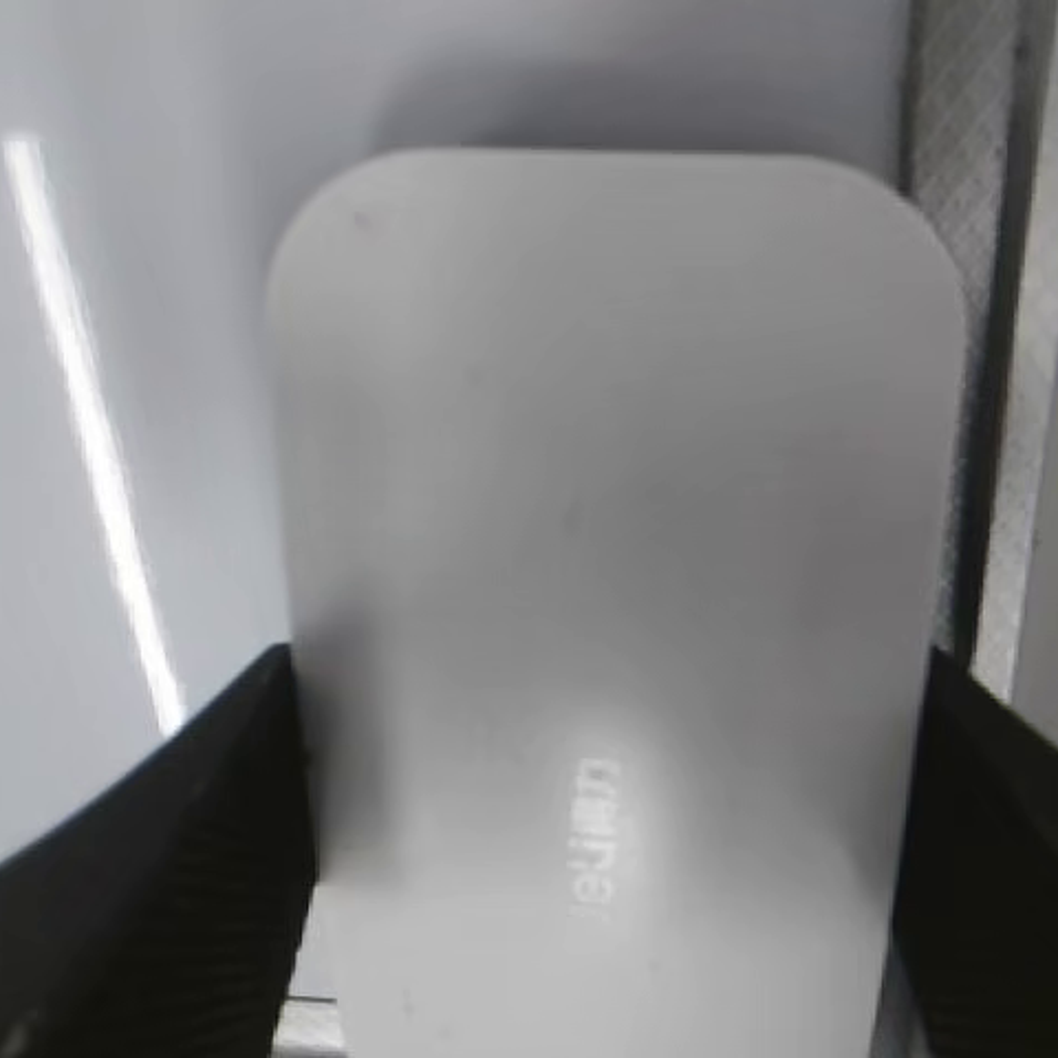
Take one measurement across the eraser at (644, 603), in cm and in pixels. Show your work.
Real size ≈ 6.0 cm
Edges: (294, 603), (935, 603)
Apparent size = 935 − 294 = 641 px
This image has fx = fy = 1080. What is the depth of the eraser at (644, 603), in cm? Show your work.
Depth = focal length × real size / apparent size = 1080 × 6.0 / 641 = 10.1 cm
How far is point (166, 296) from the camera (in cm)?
12.7
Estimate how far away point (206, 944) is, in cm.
8.2
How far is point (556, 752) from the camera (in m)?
0.107
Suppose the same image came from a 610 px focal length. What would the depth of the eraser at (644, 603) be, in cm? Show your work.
Depth = focal length × real size / apparent size = 610 × 6.0 / 641 = 5.7 cm
